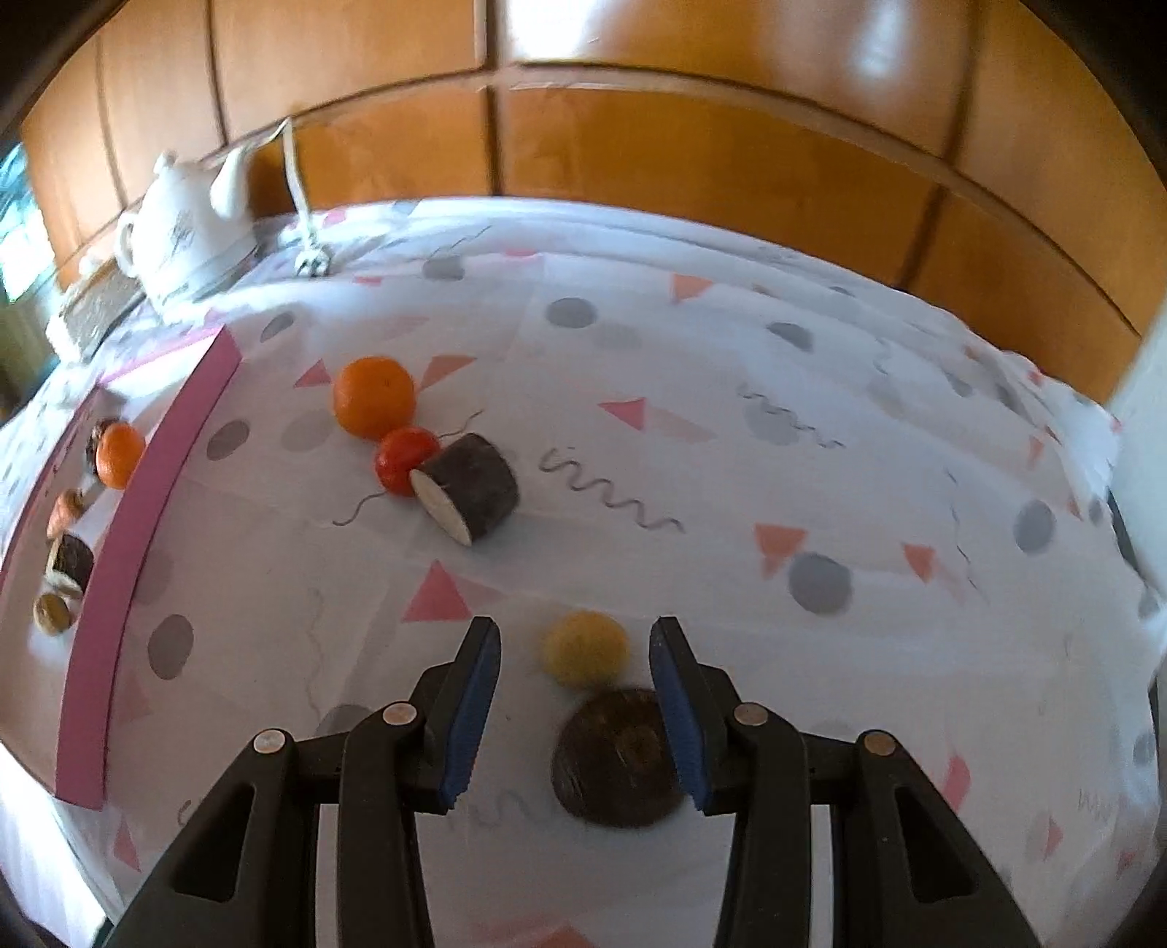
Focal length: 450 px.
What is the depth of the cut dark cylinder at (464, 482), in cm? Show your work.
Actual size ≈ 3.5 cm
Opposite edges: (439, 451), (498, 526)
Apparent size = √((498 − 439)² + (526 − 451)²) = 95 px
Depth = focal length × actual size ÷ apparent size = 450 × 3.5 ÷ 95 = 16.6 cm
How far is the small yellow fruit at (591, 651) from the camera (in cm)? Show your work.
Actual size ≈ 2.7 cm
Opposite edges: (542, 651), (629, 651)
Apparent size = 629 − 542 = 87 px
Depth = focal length × actual size ÷ apparent size = 450 × 2.7 ÷ 87 = 14.0 cm
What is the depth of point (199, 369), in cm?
19.3
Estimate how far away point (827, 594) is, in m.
0.161
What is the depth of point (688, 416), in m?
0.216
